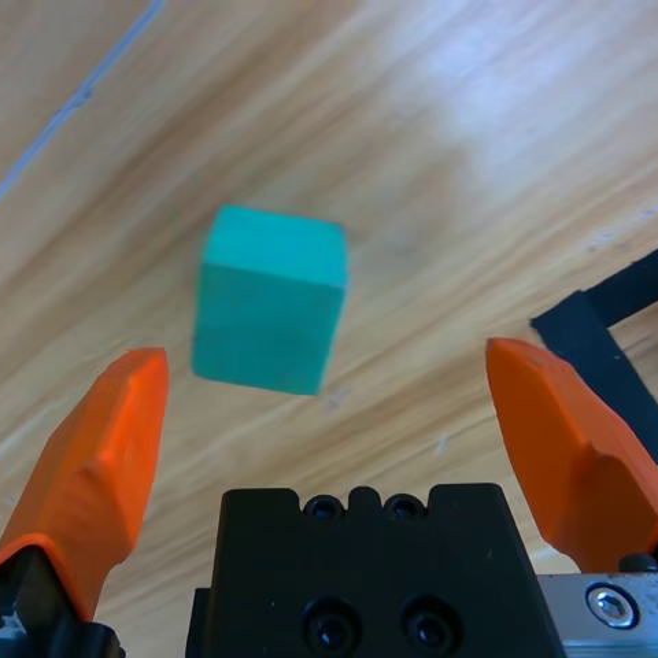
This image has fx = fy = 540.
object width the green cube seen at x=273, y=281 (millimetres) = 39
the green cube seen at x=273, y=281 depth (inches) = 5.7
